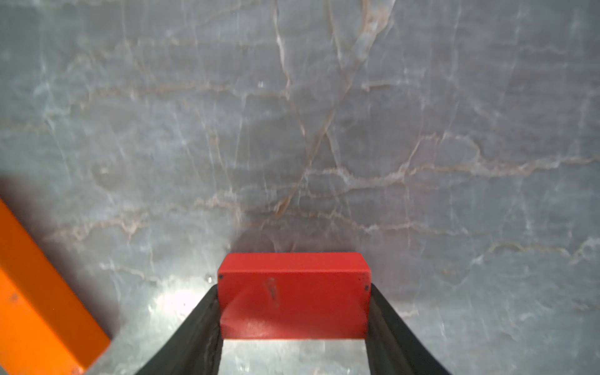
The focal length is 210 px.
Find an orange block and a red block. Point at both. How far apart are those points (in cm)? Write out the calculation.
Orange block: pixel (53, 339), depth ≈ 8.8 cm
Red block: pixel (298, 296), depth ≈ 8.2 cm
Gap across the image ≈ 10.5 cm
Depth gap = 8.8 − 8.2 = 0.6 cm
Total distance = √(gap across the image² + depth gap²) = √(10.5² + 0.6²) = 10.5 cm
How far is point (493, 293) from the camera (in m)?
0.104
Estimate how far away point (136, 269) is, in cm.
10.1
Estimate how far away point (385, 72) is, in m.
0.091
